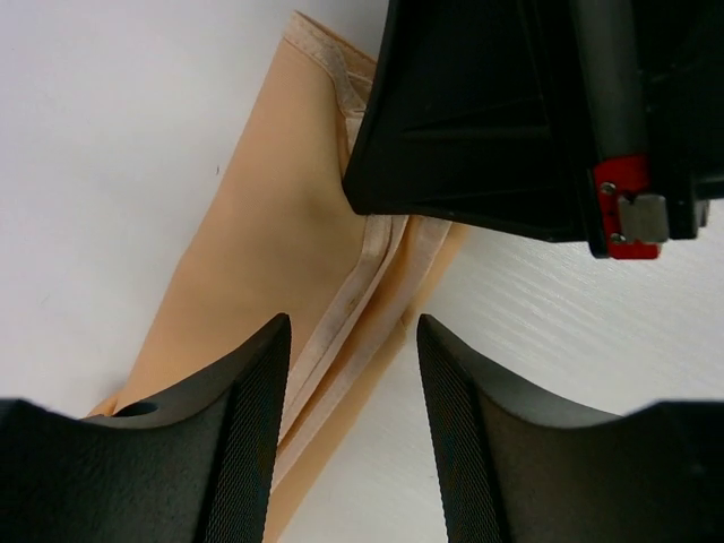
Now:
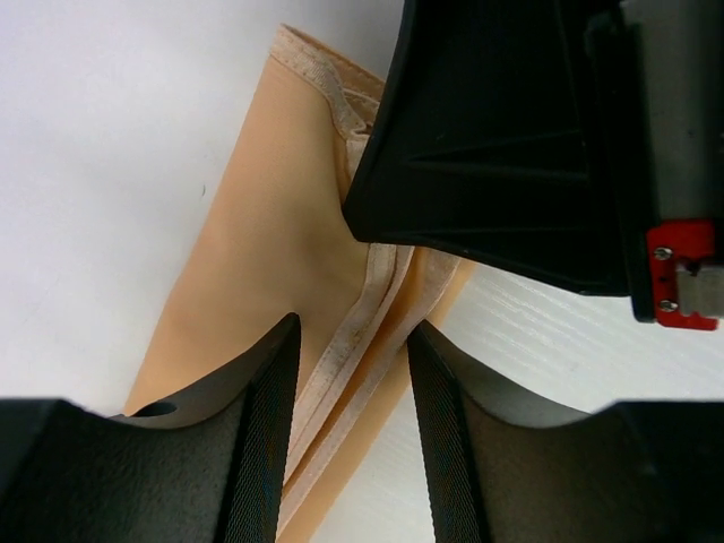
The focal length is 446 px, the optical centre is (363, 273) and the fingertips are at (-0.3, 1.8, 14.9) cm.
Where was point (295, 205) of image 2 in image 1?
[298, 182]
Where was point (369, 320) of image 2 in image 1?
[364, 289]
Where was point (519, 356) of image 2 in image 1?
[513, 326]
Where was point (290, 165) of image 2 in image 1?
[296, 146]
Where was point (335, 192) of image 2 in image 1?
[336, 167]
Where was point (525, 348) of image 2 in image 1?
[518, 318]
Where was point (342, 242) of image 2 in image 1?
[341, 216]
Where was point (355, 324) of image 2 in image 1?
[351, 292]
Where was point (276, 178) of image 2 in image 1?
[283, 158]
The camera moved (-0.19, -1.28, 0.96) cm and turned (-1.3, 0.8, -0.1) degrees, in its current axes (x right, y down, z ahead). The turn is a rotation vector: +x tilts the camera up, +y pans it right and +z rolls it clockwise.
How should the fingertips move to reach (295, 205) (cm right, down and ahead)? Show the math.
Same point in image 1: (298, 182)
Lens distortion: small
Corrected for the turn = (298, 182) rotated by (1.3, -0.8, 0.1) degrees = (291, 171)
Shift in y = 171 - 205 = -34 px
Pixels from centre = 171 - 273 = -102 px
Depth = (focal length * move down - pixels from centre * move ahead) / shift = (446 * (-1.28) - (-102) * 0.96) / (-34) = (-570.88 - (-97.92)) / (-34) = -472.96 / (-34) = 13.9 cm
Right of the camera = (x - centre x) * depth / focal length = (295 - 363) * 13.9 / 446 = -2.1 cm
Down from the camera = (y - centre y) * depth / focal length = (205 - 273) * 13.9 / 446 = -2.1 cm
Offset = (right, down, depth) - fingertips = (-2.1, -2.1, 13.9) - (-0.3, 1.8, 14.9) = (-1.8, -3.9, -1.0) cm
Between the fingers? no
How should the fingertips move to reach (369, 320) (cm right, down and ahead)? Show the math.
Same point in image 1: (364, 289)
Lens distortion: small
Corrected for the turn = (364, 289) rotated by (1.3, -0.8, 0.1) degrees = (358, 279)
Shift in y = 279 - 320 = -41 px
Pixels from centre = 279 - 273 = 6 px
Depth = (focal length * move down - pixels from centre * move ahead) / shift = (446 * (-1.28) - 6 * 0.96) / (-41) = (-570.88 - 5.76) / (-41) = -576.64 / (-41) = 14.1 cm
Right of the camera = (x - centre x) * depth / focal length = (369 - 363) * 14.1 / 446 = 0.2 cm
Down from the camera = (y - centre y) * depth / focal length = (320 - 273) * 14.1 / 446 = 1.5 cm
Offset = (right, down, depth) - fingertips = (0.2, 1.5, 14.1) - (-0.3, 1.8, 14.9) = (0.5, -0.3, -0.8) cm
Between the fingers? yes
